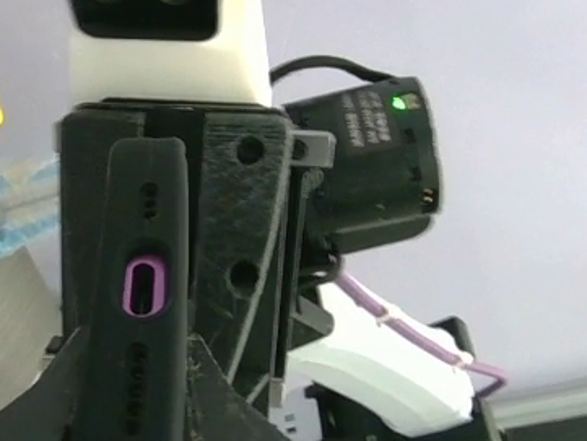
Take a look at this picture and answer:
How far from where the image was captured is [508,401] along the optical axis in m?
0.94

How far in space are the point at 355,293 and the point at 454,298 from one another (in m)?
0.51

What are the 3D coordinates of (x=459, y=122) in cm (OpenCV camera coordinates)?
(16.8, -10.2, 80.2)

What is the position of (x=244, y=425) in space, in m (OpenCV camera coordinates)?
(-0.006, 0.026, 0.088)

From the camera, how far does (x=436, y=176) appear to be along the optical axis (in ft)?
0.92

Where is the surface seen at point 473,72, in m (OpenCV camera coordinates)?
(0.178, -0.151, 0.782)

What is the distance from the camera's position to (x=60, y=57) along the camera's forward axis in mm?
775

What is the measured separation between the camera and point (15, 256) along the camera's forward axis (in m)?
0.80

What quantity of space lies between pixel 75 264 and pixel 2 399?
606mm

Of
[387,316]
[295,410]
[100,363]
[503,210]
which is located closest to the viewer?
[100,363]

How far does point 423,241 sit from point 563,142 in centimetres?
17.3

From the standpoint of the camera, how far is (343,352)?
40.1cm

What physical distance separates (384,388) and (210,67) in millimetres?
295

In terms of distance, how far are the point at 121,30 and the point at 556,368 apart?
0.85 metres

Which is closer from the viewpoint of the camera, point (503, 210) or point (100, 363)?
point (100, 363)

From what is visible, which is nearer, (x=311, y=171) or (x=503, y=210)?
(x=311, y=171)

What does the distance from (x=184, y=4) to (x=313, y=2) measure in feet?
1.93

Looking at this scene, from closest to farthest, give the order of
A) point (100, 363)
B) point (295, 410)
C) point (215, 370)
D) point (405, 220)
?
point (100, 363), point (215, 370), point (405, 220), point (295, 410)

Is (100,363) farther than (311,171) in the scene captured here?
No

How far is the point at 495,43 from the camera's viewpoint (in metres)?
0.77

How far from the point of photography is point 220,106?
0.648 feet

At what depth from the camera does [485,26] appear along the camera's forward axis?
2.503 feet

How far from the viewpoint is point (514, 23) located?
0.76 m
